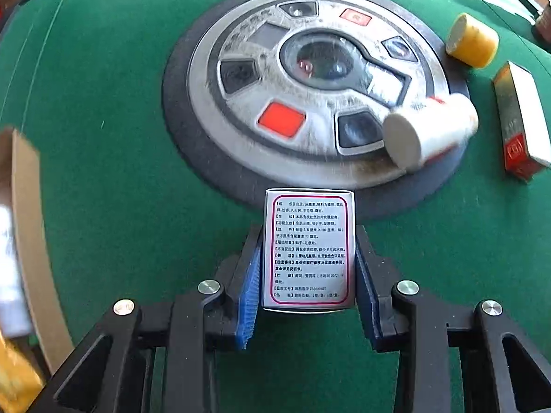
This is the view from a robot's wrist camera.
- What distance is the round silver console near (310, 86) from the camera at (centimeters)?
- 18.2 cm.
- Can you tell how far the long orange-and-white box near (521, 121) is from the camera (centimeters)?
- 15.6 cm.
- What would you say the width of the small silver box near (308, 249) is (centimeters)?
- 3.4 cm.
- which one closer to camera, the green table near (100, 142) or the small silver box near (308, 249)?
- The small silver box.
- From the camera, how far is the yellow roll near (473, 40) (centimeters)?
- 18.4 cm.
